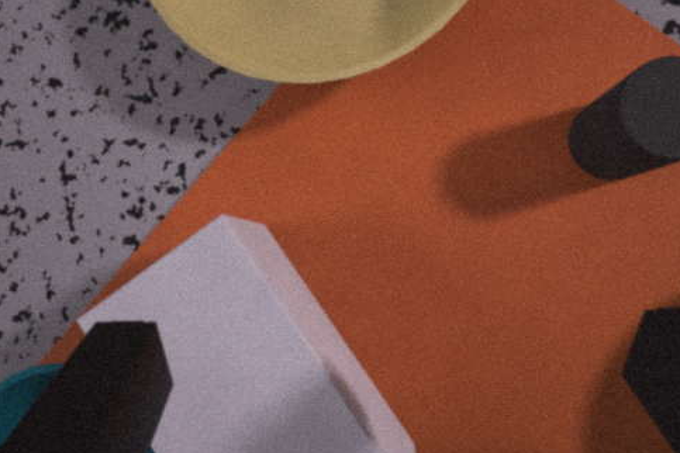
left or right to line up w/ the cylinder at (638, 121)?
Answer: right
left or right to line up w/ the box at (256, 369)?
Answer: left
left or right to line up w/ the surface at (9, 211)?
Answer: left
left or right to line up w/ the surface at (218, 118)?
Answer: left
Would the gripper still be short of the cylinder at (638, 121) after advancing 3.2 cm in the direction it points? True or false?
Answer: true
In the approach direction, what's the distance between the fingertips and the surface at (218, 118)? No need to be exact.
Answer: 5 in
